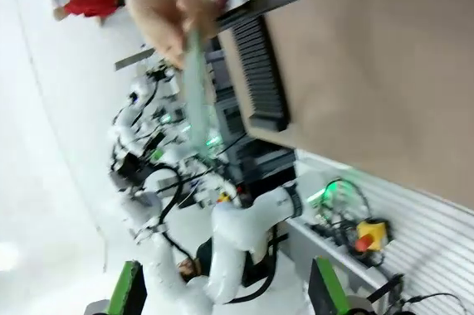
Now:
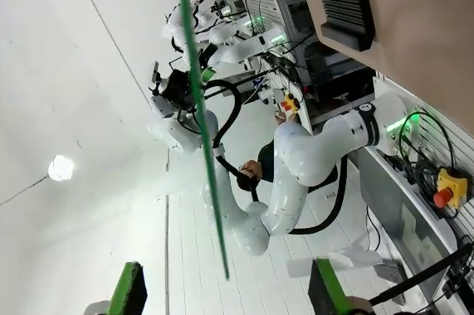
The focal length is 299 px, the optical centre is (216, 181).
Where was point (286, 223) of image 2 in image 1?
[228, 290]
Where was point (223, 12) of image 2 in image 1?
[163, 120]
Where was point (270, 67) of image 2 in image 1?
[205, 169]
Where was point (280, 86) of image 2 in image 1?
[215, 186]
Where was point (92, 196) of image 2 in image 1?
[30, 294]
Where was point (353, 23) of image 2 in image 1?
[273, 112]
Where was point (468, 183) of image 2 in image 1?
[386, 226]
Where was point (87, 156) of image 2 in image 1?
[25, 254]
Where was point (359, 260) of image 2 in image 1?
out of view
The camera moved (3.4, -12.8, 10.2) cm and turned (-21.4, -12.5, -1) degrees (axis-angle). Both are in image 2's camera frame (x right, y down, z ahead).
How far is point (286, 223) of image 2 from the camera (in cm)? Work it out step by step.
In image 1: (228, 290)
Lens distortion: too large to triangulate
Depth by eye ≈ 93.0 cm
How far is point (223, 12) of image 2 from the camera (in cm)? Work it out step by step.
In image 1: (163, 120)
Lens distortion: too large to triangulate
Depth by eye ≈ 324.6 cm
